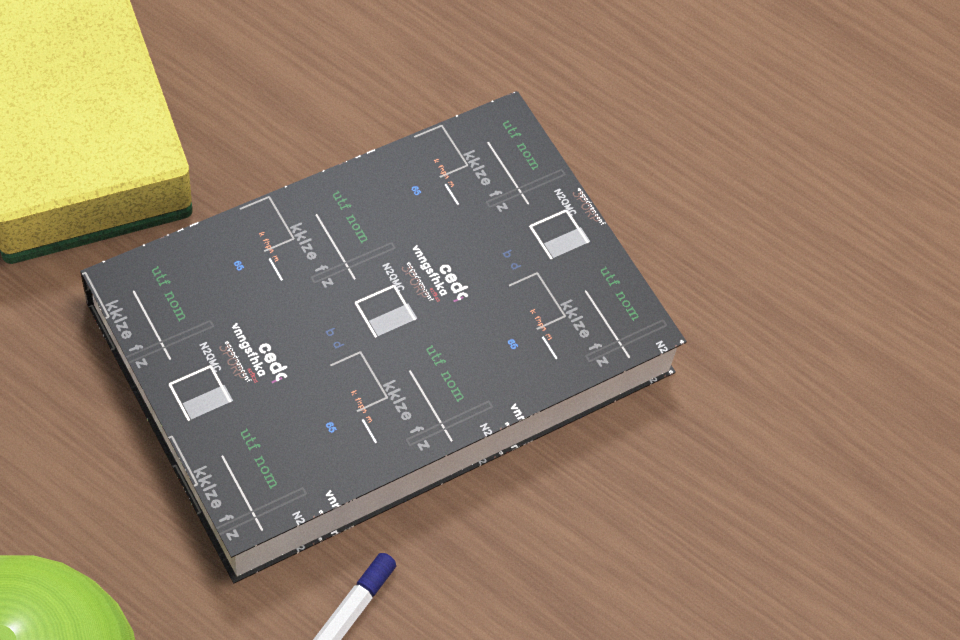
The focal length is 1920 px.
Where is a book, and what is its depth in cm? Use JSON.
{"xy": [378, 330], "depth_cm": 66.7}
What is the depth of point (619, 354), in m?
0.671
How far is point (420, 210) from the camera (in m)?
0.693
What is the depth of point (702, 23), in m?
0.776
